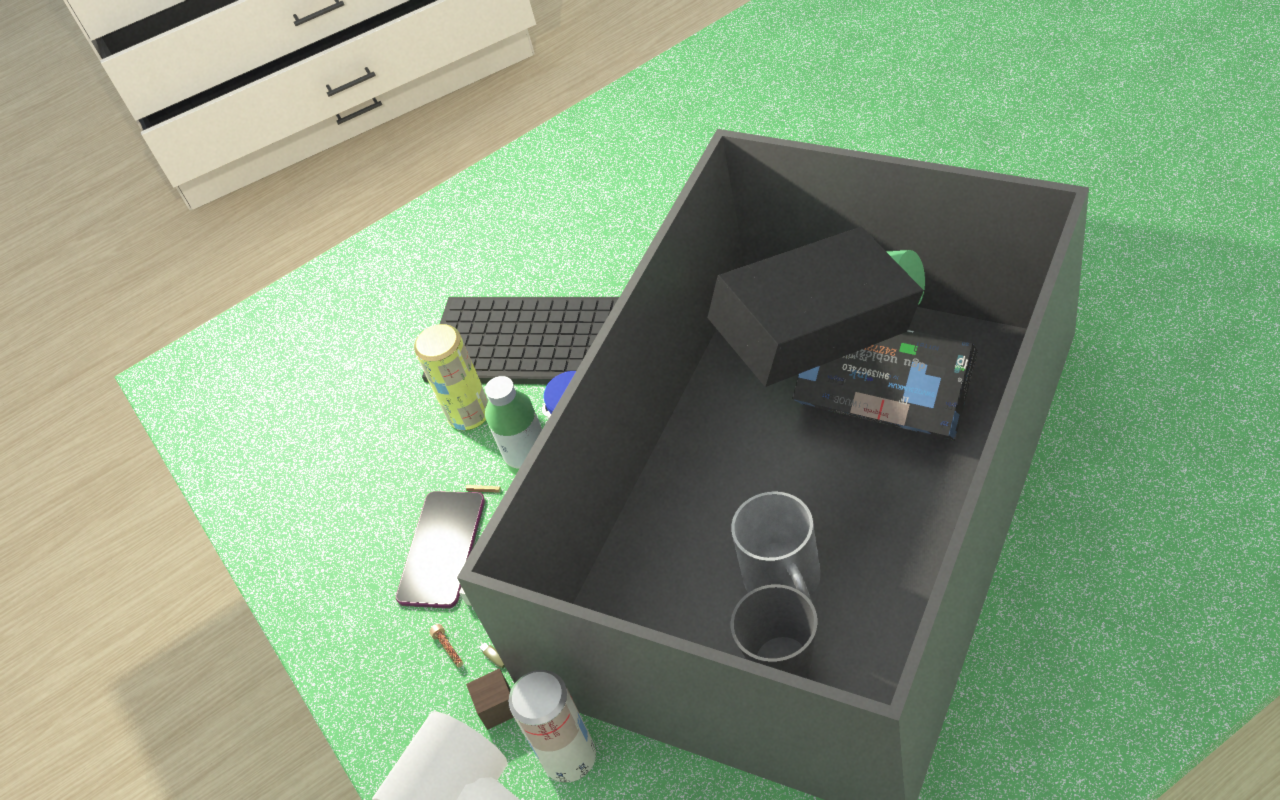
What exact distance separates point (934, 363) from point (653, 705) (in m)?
0.474

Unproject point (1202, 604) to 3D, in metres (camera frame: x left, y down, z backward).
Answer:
(-0.531, 0.193, -1.290)

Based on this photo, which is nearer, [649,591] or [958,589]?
[958,589]

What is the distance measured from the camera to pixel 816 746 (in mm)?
1149

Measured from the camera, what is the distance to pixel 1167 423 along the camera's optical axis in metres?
1.421

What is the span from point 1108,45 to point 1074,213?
1.914 feet

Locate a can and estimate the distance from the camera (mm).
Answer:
(452, 376), 1511 mm

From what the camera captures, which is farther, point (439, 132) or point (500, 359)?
point (439, 132)

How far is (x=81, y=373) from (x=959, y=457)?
2.128 metres

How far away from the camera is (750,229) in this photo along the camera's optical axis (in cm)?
159.5

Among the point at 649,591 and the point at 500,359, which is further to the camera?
the point at 500,359

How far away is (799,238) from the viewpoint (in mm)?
1571

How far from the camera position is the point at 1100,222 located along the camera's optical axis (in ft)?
5.282

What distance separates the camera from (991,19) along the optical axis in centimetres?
187.5

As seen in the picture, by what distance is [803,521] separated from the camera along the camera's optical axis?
4.437 feet

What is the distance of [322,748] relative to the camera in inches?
88.67

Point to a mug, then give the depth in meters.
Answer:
(773,537), 1.401 meters

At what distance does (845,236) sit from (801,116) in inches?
20.23

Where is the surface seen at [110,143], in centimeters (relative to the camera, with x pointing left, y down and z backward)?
(132.3, -64.1, -341.6)
